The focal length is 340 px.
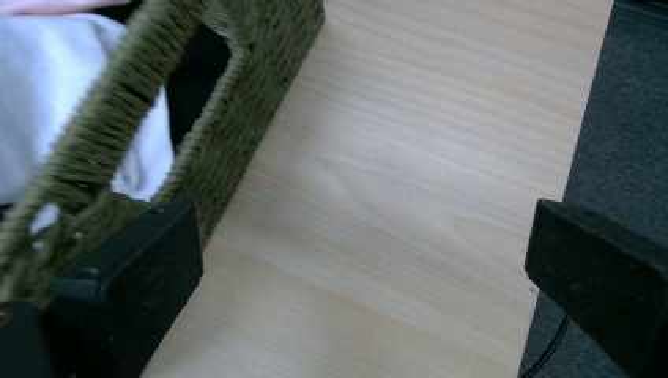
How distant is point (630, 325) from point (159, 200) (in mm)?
145

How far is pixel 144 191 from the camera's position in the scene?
192 mm

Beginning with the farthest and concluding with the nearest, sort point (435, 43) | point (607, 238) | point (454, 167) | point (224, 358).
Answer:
point (435, 43), point (454, 167), point (224, 358), point (607, 238)

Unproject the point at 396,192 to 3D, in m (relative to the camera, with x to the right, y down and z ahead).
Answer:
(0.038, 0.003, 0.206)

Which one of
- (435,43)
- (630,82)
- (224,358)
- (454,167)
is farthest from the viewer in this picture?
(630,82)

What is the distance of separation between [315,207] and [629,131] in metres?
1.01

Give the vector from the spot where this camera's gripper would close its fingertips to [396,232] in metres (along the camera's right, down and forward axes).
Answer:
(0.028, 0.019, 0.088)

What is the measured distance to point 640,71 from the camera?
0.90 m

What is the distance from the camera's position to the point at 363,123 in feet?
0.72

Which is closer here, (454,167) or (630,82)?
(454,167)

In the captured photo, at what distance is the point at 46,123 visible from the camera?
0.20m

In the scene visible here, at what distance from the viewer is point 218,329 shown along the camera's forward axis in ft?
0.62

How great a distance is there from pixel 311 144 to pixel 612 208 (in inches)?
35.89

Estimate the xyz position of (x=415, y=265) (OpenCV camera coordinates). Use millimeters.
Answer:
(47, 44, 195)

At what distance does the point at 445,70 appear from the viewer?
227 mm

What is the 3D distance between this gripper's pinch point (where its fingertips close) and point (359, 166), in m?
0.10

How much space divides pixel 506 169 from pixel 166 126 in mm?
207

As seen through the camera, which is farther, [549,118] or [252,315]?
[549,118]

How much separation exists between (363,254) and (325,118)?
88 mm

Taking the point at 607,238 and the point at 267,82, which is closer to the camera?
the point at 607,238

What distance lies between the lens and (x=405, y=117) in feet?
0.72

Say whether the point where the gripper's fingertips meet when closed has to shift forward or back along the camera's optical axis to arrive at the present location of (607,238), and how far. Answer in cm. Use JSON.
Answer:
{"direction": "back", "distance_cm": 4.3}

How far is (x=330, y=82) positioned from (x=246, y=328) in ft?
0.52

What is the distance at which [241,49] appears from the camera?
0.15m

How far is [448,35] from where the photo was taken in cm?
23.4

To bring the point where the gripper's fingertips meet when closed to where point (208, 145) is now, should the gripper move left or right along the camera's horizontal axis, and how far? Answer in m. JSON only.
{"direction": "left", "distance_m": 0.065}

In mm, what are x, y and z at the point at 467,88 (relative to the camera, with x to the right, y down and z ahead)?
(87, -65, 223)
